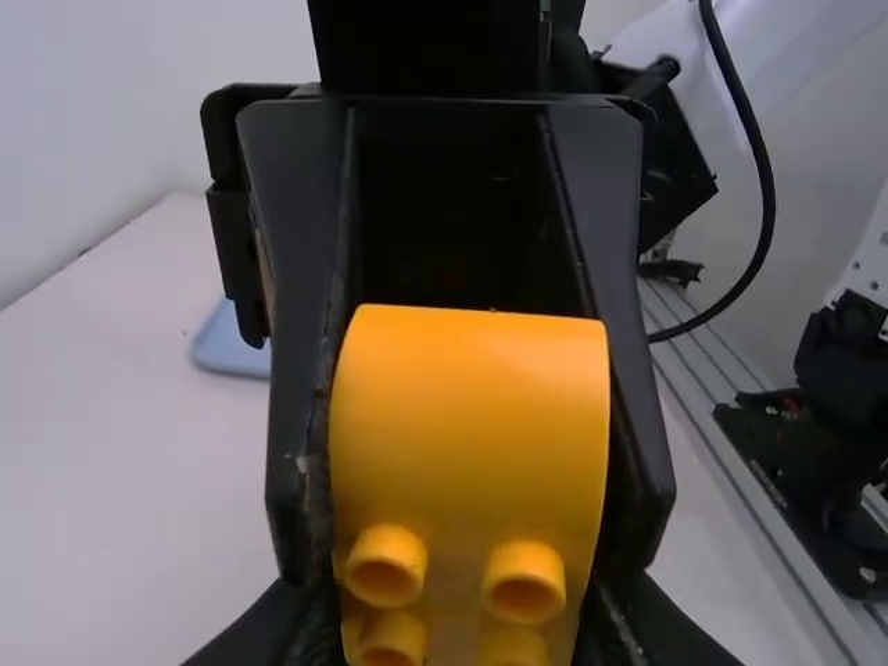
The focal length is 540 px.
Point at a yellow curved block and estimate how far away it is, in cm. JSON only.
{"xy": [469, 416], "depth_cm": 6.0}
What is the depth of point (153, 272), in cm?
62.0
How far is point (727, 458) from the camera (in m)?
0.500
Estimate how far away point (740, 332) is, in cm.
81.6
